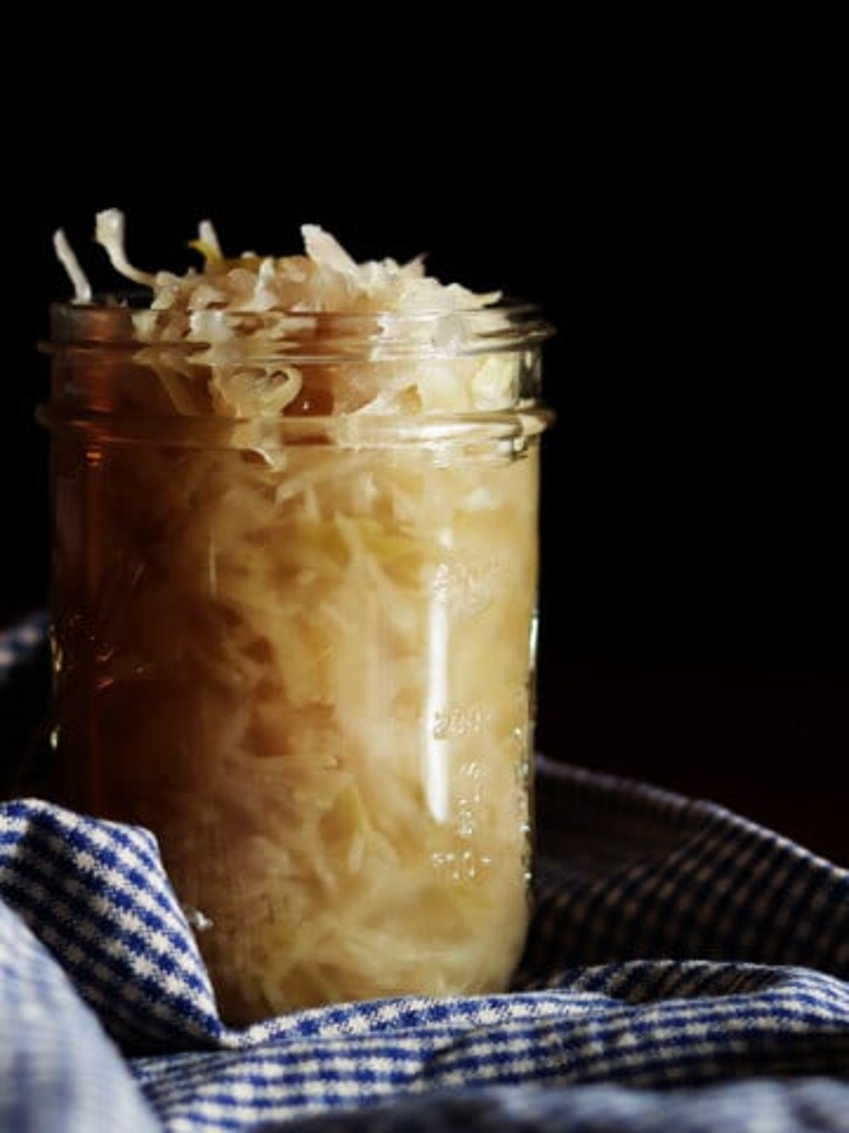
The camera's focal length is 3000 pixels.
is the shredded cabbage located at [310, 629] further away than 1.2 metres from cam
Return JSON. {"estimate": false}
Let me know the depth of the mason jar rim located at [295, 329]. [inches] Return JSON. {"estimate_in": 19.3}
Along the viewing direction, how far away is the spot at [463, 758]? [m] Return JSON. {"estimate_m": 0.512}
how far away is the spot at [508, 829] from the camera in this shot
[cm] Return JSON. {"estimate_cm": 52.8}
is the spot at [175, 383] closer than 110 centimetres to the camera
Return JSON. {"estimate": true}
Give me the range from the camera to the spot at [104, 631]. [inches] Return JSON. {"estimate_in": 19.9}
